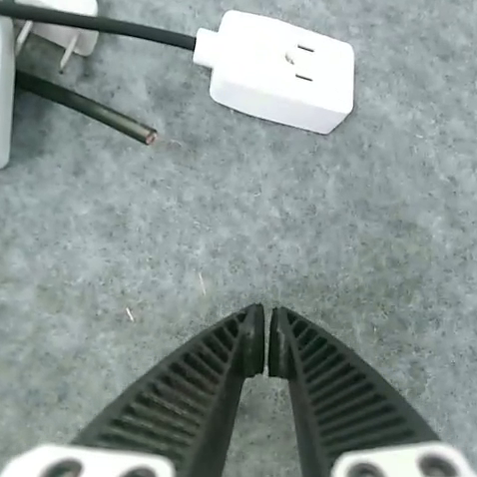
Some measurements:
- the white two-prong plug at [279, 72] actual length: 5.7 centimeters
